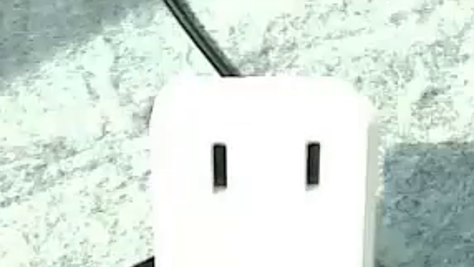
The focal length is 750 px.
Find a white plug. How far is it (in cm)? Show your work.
Location: (264, 160)
Endpoints: (154, 265), (373, 265)
Span in the image = 373 - 154 = 219 px
Actual span: about 3.2 cm
Depth = focal length * actual span / span in the image = 750 * 3.2 / 219 = 11.0 cm
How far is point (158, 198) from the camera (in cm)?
10.5
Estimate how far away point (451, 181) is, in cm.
19.9
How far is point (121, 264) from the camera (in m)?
0.21
